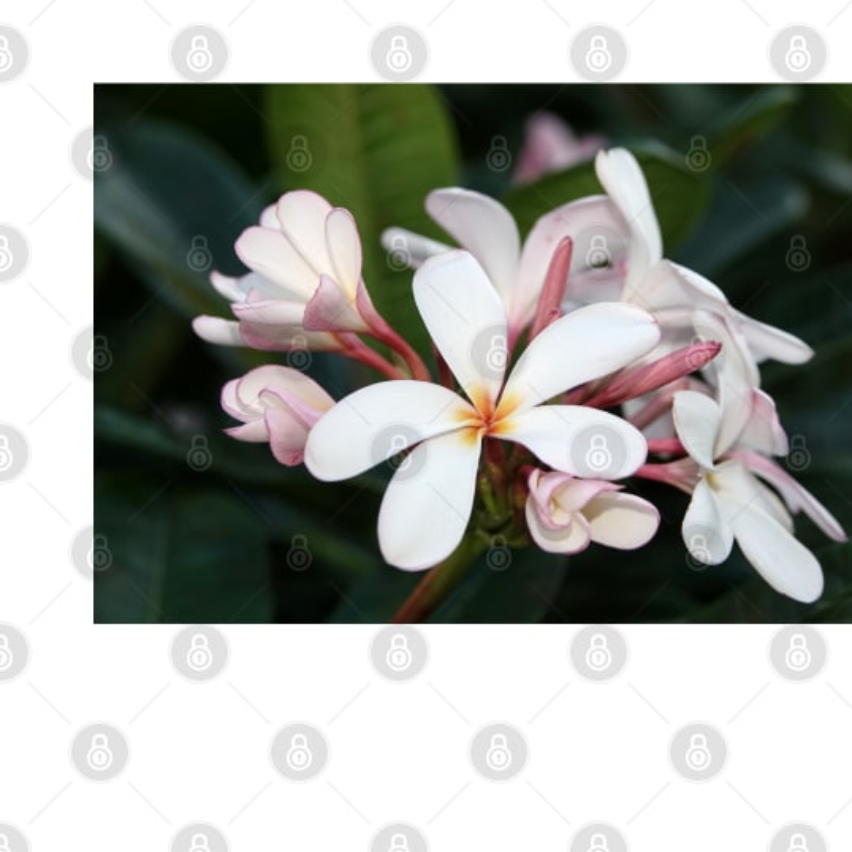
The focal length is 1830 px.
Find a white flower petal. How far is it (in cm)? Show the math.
Location: (380, 426)
Opposite edges: (306, 455), (458, 396)
Size in the image = sqrt((458 - 306)^2 + (455 - 396)^2) = 163 px
Real size ≈ 3.4 cm
Distance from the camera = focal length * real size / size in the image = 1830 * 3.4 / 163 = 38.2 cm
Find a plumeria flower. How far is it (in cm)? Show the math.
Location: (483, 409)
Opposite edges: (322, 479), (645, 314)
Size in the image = sqrt((645 - 322)^2 + (479 - 314)^2) = 363 px
Real size ≈ 7.6 cm
Distance from the camera = focal length * real size / size in the image = 1830 * 7.6 / 363 = 38.3 cm
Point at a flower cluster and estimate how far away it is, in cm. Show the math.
Location: (523, 382)
Opposite edges: (214, 282), (841, 529)
Size in the image = sqrt((841 - 214)^2 + (529 - 282)^2) = 674 px
Real size ≈ 14.9 cm
Distance from the camera = focal length * real size / size in the image = 1830 * 14.9 / 674 = 40.5 cm
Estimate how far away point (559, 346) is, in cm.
39.1
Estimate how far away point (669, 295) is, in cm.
42.5
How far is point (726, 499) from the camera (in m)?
0.405
